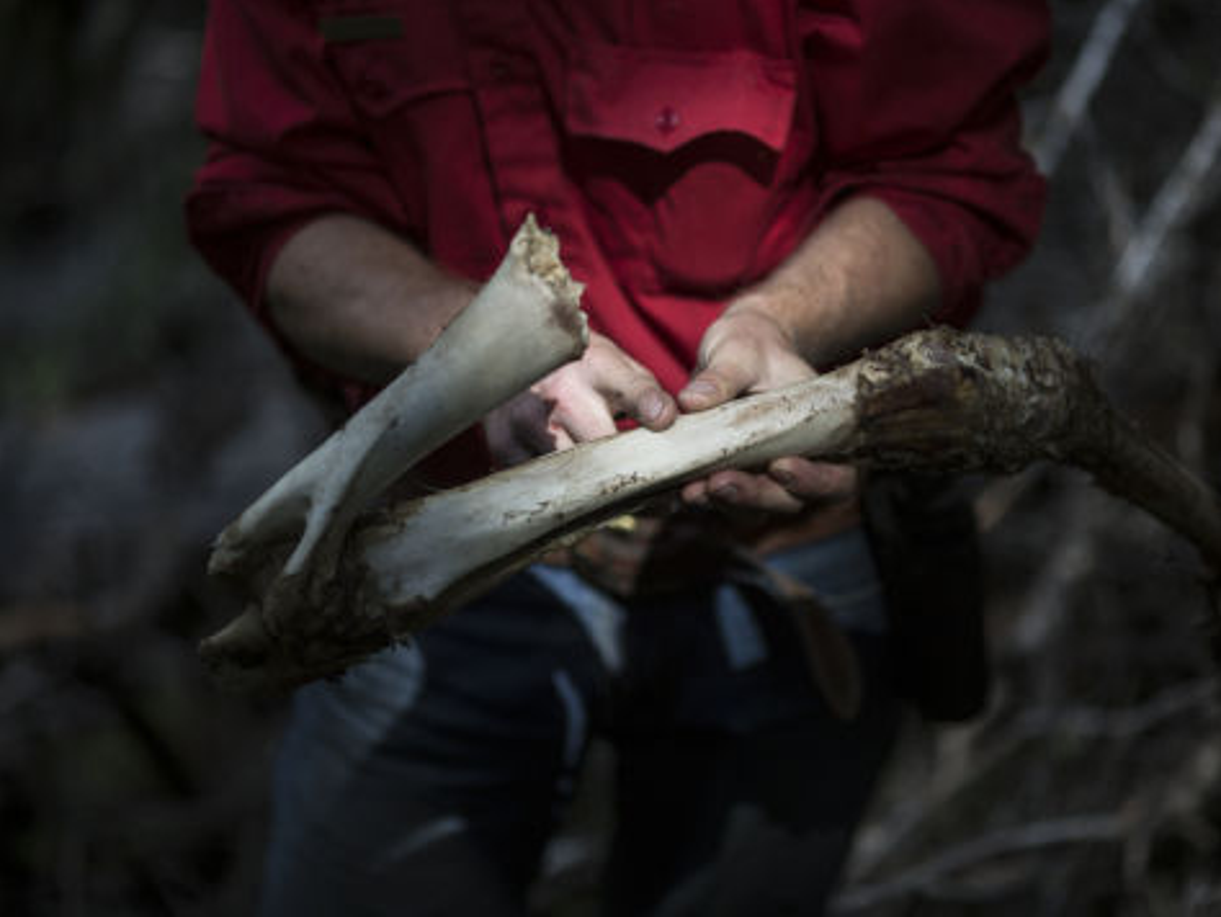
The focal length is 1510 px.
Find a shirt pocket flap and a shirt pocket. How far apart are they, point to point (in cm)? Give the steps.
Shirt pocket flap: pixel (678, 96), depth ≈ 91.4 cm
Shirt pocket: pixel (681, 155), depth ≈ 92.9 cm
Offset across the image ≈ 3.4 cm
Depth offset = 92.9 − 91.4 = 1.5 cm
Distance = √(offset across the image² + depth offset²) = √(3.4² + 1.5²) = 3.7 cm
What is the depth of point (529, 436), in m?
0.88
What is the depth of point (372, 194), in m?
0.98
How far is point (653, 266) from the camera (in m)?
0.96
